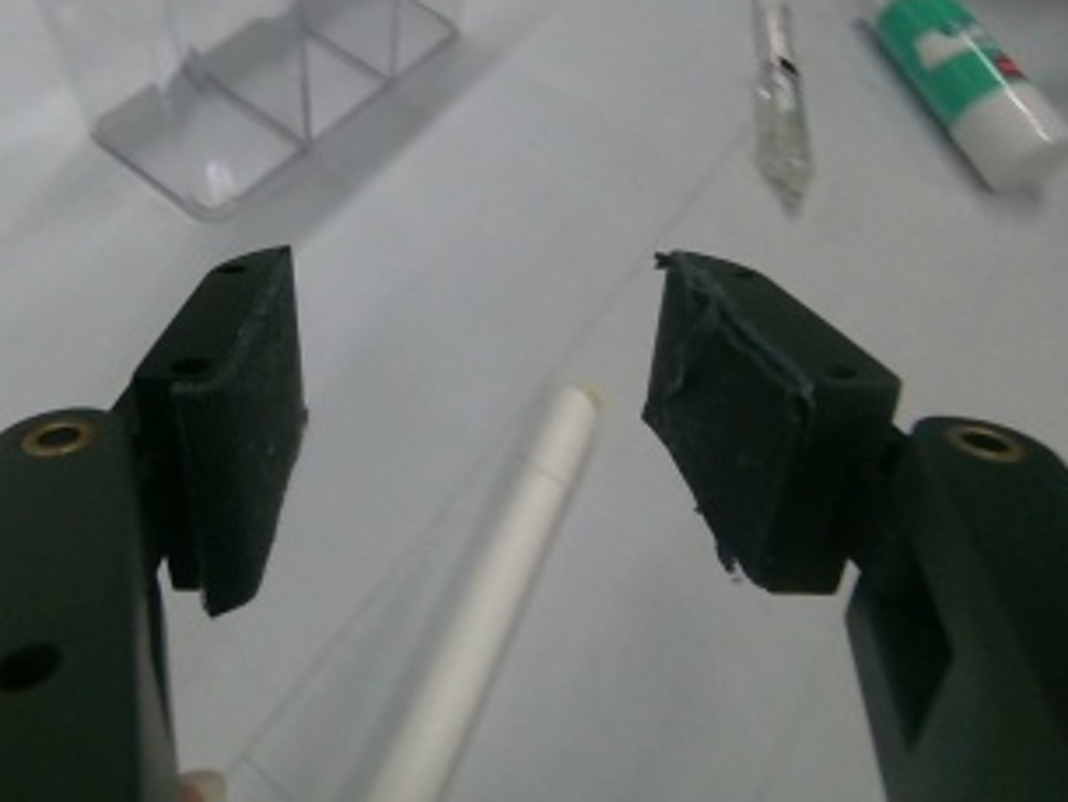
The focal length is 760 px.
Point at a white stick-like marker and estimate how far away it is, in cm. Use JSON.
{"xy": [435, 726], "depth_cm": 16.0}
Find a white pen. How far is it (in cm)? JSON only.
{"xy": [786, 162], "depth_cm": 25.7}
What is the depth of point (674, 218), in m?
0.24
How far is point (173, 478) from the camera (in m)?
0.08
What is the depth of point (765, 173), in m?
0.25
